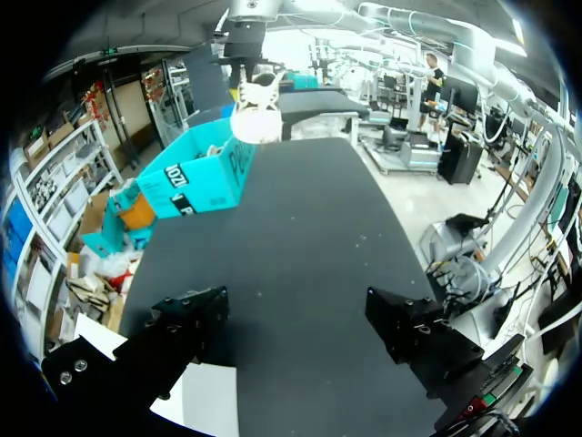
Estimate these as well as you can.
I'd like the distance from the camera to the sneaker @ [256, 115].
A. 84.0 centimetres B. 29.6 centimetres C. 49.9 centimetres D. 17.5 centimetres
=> B
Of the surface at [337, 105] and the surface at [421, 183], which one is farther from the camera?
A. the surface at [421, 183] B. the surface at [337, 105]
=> A
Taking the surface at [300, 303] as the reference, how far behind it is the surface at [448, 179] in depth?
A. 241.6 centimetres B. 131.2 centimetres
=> B
